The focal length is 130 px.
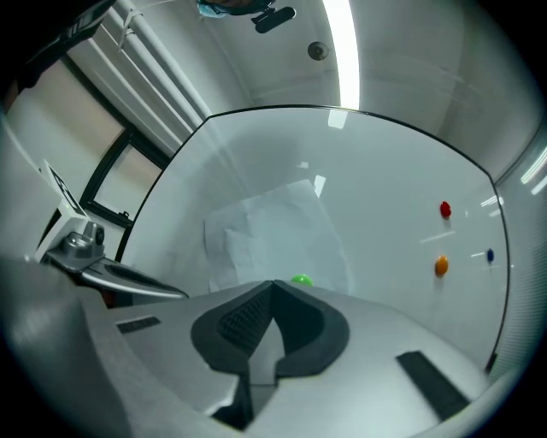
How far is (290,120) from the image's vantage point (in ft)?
1.009

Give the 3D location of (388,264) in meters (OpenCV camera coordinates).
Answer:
(0.158, 0.066, 0.137)

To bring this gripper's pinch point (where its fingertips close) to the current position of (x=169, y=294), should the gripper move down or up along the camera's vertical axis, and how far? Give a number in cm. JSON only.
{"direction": "down", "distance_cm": 2.1}

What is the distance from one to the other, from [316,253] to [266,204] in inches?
4.44

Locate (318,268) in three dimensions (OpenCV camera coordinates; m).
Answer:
(0.060, 0.068, 0.161)

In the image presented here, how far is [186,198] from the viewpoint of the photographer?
0.278 metres

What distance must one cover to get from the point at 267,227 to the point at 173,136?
1590mm

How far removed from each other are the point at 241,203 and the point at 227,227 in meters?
0.050

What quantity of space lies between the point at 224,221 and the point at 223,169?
0.137 m

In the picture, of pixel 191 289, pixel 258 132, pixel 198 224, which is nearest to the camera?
pixel 191 289

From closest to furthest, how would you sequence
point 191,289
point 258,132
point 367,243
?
point 367,243 < point 191,289 < point 258,132

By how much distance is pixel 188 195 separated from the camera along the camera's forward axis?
280 millimetres

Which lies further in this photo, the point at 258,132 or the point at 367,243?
the point at 258,132

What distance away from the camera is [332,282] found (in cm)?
14.9

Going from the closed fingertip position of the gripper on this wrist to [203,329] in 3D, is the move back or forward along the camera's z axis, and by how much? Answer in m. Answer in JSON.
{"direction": "back", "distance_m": 0.066}

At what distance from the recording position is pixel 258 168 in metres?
0.256

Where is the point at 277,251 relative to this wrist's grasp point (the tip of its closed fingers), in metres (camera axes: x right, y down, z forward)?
(0.012, -0.004, 0.076)

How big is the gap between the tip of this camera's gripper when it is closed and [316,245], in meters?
0.096

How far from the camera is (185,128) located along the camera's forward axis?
39.76 inches

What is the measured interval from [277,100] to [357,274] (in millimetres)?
2300

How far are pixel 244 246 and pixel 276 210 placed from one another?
0.249ft

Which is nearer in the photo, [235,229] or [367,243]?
[367,243]

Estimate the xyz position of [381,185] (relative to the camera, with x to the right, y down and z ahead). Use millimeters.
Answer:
(186, -55, 182)

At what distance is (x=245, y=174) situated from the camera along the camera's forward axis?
0.845ft

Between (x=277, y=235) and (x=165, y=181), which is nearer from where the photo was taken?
(x=277, y=235)

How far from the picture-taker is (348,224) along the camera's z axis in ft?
0.568

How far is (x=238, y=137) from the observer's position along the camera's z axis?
0.327 m
